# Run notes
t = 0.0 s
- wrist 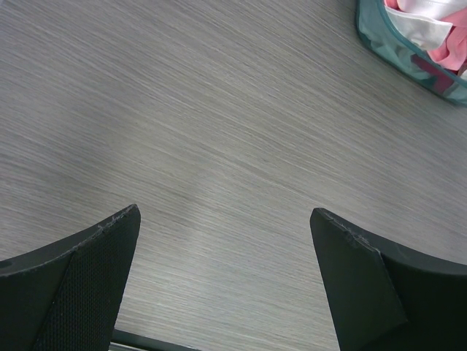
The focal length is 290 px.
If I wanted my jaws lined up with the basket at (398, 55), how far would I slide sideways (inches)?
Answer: right by 10.1
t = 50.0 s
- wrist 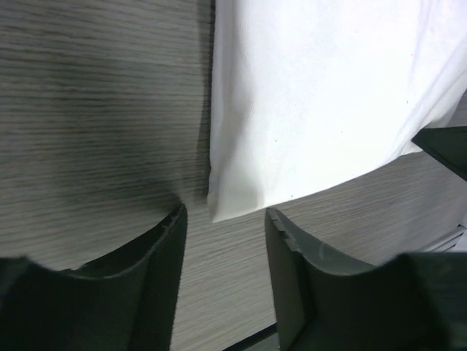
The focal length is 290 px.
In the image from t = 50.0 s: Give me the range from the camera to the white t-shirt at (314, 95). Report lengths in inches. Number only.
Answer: 5.8
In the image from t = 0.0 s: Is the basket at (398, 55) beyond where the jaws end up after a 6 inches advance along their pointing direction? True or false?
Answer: True
